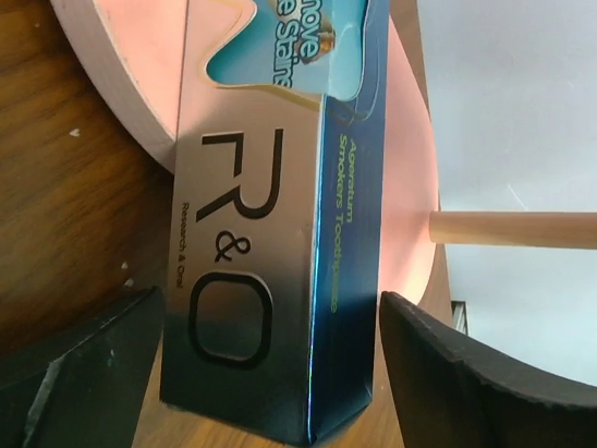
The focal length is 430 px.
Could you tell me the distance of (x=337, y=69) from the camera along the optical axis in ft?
0.348

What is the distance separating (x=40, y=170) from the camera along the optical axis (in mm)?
114

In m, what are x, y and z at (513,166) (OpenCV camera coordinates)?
(0.283, -0.076, 0.561)

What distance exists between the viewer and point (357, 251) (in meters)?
0.118

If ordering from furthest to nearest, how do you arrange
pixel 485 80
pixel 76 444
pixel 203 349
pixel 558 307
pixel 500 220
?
pixel 558 307 → pixel 485 80 → pixel 500 220 → pixel 203 349 → pixel 76 444

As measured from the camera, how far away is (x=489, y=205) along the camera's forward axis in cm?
60.3

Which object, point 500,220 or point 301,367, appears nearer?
point 301,367

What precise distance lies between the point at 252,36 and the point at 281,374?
0.086m

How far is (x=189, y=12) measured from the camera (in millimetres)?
121

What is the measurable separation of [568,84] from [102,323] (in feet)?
1.820

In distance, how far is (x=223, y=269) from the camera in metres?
0.107

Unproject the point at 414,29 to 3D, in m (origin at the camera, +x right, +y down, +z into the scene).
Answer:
(0.121, -0.203, 0.445)

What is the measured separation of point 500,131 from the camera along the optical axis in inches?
21.37

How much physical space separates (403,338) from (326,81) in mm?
71

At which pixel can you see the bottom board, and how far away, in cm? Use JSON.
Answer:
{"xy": [122, 49], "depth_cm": 10.4}

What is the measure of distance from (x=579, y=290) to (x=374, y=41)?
0.643 meters

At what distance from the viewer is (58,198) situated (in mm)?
118

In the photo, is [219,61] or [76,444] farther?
[219,61]
